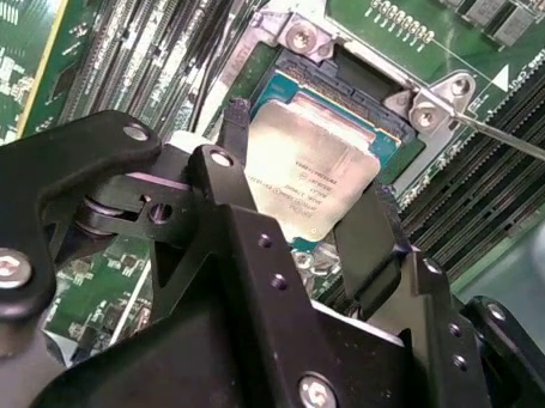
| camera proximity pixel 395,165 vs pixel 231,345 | Pixel 231,345 |
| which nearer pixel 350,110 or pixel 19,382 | Pixel 19,382 |
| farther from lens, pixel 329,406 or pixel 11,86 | Pixel 11,86 |
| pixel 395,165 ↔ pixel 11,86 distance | 131 millimetres |
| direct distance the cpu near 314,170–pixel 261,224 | 61 millimetres |
